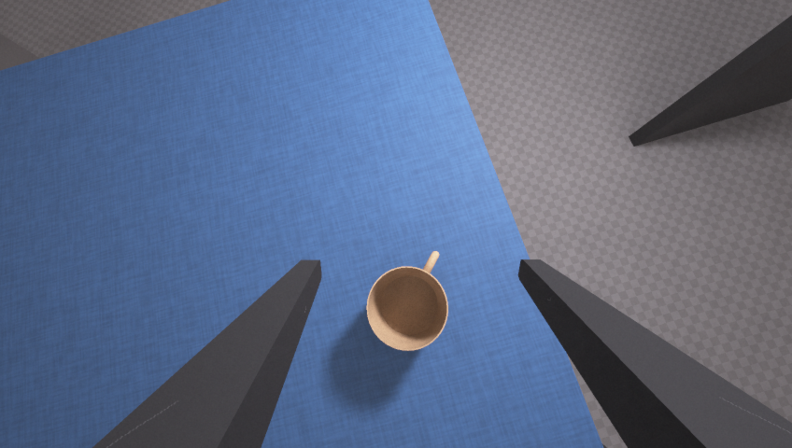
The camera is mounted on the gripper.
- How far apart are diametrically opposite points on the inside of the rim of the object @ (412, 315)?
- 8.9 centimeters
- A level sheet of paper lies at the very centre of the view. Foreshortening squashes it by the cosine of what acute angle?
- 13 degrees
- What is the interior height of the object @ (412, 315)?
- 7.4 centimeters
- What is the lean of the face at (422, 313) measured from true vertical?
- 90 degrees
